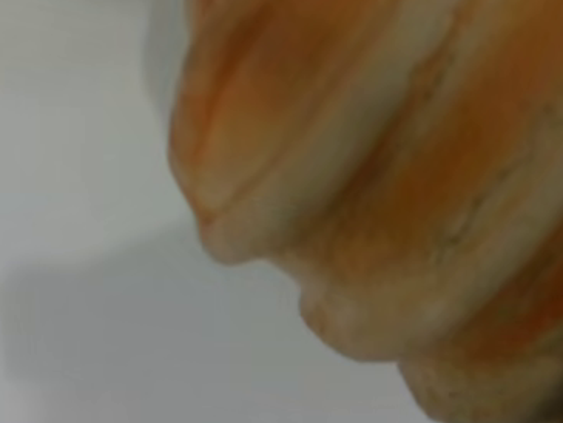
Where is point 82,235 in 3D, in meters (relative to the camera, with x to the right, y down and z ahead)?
(-0.041, 0.005, 0.196)

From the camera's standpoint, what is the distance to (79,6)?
0.18 metres

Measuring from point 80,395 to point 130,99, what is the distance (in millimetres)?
65

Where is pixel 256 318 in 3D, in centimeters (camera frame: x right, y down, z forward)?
(-0.5, 2.3, 20.4)

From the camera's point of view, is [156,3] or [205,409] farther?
[205,409]

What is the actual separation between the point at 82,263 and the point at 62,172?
0.02 metres

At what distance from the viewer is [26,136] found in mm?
190

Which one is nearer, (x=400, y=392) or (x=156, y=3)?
(x=156, y=3)

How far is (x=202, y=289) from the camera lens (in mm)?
201

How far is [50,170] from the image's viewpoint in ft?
0.63

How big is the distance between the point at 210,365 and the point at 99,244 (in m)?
0.04

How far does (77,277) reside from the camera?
19.9 cm

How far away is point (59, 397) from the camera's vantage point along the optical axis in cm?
20.5

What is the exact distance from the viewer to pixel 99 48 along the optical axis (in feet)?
0.61

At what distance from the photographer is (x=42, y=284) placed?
0.20 meters

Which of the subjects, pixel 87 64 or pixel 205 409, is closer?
pixel 87 64

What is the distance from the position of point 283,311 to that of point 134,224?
0.04 m
